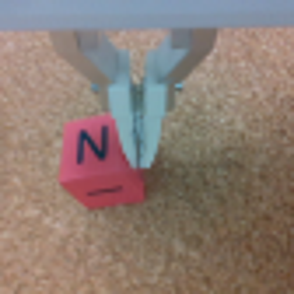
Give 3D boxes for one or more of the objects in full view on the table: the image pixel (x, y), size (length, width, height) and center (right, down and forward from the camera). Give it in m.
1. red cube: [96, 169]; [0.034, 0.030, 0.048]; [-0.020, 0.009, 0.183] m

